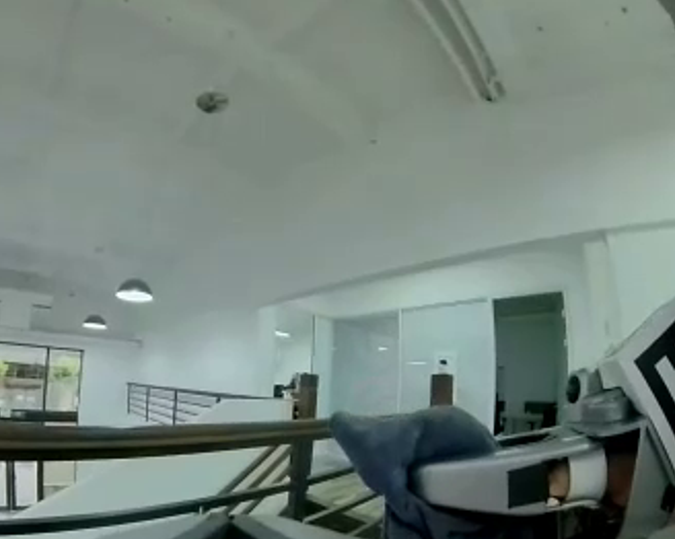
> how far away is pixel (354, 155) from the camera in this shot
Approx. 11 ft
> Work out how far pixel (143, 103) is from the camera's viewpoint.
Approx. 8 ft
> depth from camera for pixel (87, 188)
Approx. 10 ft
